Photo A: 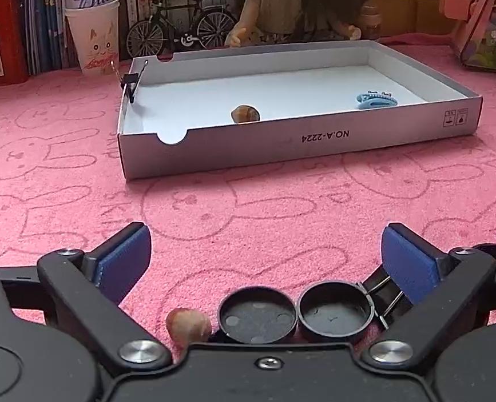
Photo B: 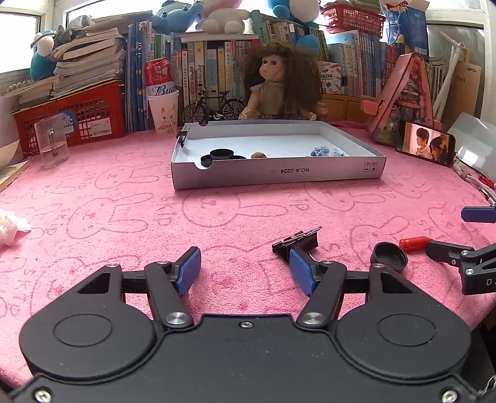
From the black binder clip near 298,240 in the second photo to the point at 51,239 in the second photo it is 0.25 m.
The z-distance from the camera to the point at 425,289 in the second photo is 0.14 m.
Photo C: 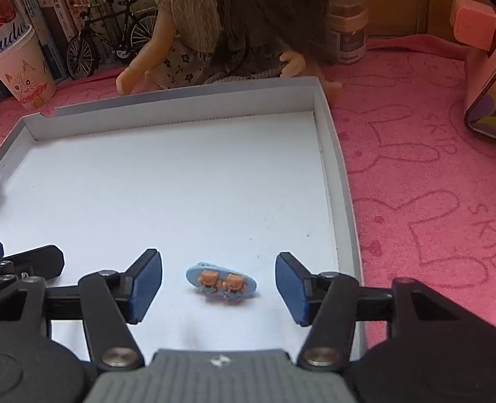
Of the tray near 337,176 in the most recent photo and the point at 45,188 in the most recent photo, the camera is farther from the point at 45,188 in the most recent photo.
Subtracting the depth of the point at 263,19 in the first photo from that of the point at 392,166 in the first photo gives -0.23 m.
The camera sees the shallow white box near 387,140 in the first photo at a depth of 0.32 m.
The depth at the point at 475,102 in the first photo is 0.32 m.
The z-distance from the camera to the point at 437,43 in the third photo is 0.33 m.
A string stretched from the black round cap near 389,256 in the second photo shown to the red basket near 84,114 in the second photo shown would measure 0.68 m.
